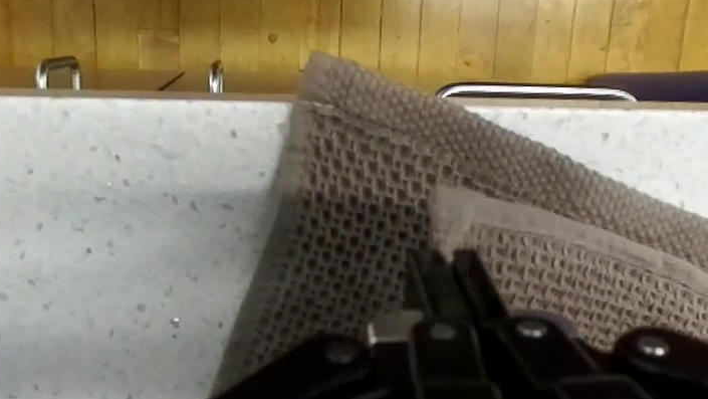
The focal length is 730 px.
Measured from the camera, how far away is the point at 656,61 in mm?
1146

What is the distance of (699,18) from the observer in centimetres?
113.8

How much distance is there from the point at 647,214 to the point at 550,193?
0.115ft

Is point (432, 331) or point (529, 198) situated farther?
point (529, 198)

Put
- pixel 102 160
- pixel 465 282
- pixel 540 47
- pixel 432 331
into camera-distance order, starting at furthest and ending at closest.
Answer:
pixel 540 47, pixel 102 160, pixel 465 282, pixel 432 331

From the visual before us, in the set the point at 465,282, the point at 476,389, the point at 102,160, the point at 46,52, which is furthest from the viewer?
the point at 46,52

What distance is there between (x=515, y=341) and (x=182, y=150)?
140 millimetres

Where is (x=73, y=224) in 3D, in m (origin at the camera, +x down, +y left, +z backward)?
(0.008, 0.090, -0.231)

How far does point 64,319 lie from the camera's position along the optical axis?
237 mm

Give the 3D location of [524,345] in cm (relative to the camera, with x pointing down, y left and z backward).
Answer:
(2.4, -2.8, -12.2)

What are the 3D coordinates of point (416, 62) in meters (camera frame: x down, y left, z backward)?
(-0.203, -0.091, -1.106)

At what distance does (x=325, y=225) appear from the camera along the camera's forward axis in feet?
0.746

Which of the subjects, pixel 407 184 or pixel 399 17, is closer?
pixel 407 184

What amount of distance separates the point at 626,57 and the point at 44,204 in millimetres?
1065

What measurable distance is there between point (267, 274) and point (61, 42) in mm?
928

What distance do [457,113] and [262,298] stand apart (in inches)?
3.37

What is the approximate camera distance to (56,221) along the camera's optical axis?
0.230 meters

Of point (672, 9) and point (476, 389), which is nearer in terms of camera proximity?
point (476, 389)

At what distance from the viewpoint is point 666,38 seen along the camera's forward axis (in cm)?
113.9

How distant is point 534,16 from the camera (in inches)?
43.65

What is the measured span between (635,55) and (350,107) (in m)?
1.023

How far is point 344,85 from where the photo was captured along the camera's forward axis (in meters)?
0.228

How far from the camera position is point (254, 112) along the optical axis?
232 millimetres
